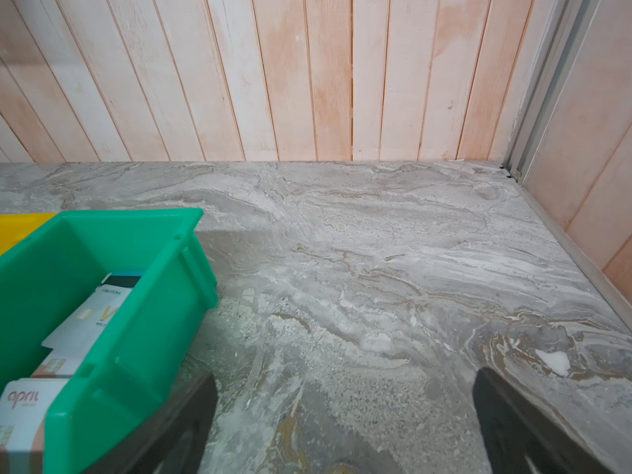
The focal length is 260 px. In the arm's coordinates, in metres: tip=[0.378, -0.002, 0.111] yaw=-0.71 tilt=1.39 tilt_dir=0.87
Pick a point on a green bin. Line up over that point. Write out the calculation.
Green bin: pixel (145, 348)
Spot straight below the gripper: (355, 473)
Gap right in the picture ≈ -0.124 m
Gap up in the picture ≈ 0.043 m
Picture right, in the arm's axes = (cos(yaw), sin(yaw)) = (cos(-0.71), sin(-0.71)) = (0.758, -0.652)
Picture up, in the arm's axes = (-sin(yaw), cos(yaw)) = (0.652, 0.758)
Move = gap right × picture right + gap up × picture up = -0.124 × (0.758, -0.652) + 0.043 × (0.652, 0.758) = (-0.066, 0.113) m
New position = tip + move = (0.378, -0.002) + (-0.066, 0.113) = (0.312, 0.111) m
Distance to move = √((-0.066)² + 0.113²) = 0.131 m
Already lined up (within 0.02 m)? 0.131 ≥ 0.02, so no
